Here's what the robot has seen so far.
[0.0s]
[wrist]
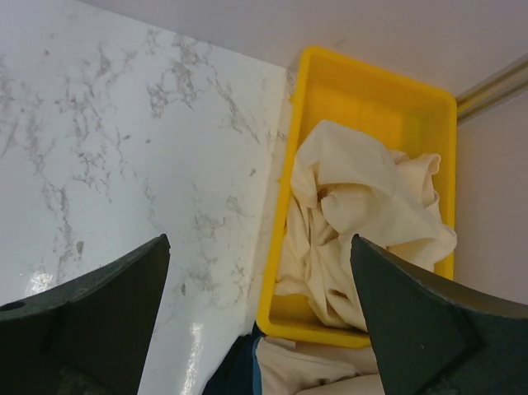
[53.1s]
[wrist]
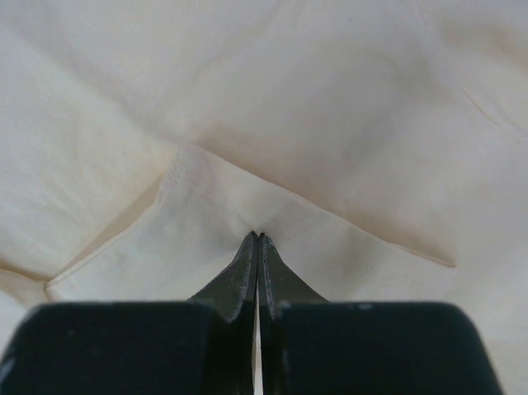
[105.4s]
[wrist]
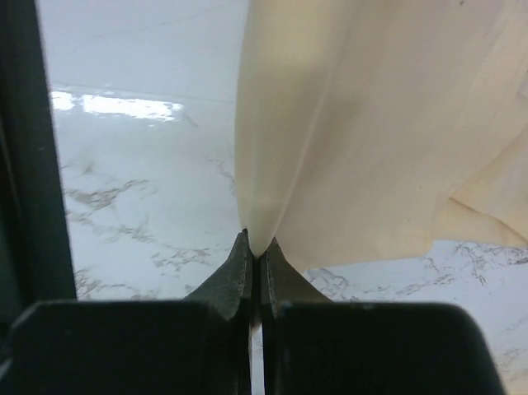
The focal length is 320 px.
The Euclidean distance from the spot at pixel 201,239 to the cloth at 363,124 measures 13.9 centimetres.
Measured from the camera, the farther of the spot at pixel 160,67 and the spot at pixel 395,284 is the spot at pixel 395,284.
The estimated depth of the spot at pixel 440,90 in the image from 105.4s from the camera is 20.4 centimetres.
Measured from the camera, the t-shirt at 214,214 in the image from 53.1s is 16.0 centimetres away.
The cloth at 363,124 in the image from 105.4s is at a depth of 20.8 centimetres.
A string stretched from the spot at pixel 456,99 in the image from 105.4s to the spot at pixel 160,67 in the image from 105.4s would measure 18.6 centimetres.
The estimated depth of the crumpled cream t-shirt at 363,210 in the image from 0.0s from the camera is 31.3 centimetres.
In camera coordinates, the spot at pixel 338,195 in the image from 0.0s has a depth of 33.5 centimetres.
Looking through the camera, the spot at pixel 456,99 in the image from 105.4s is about 20.7 centimetres away.
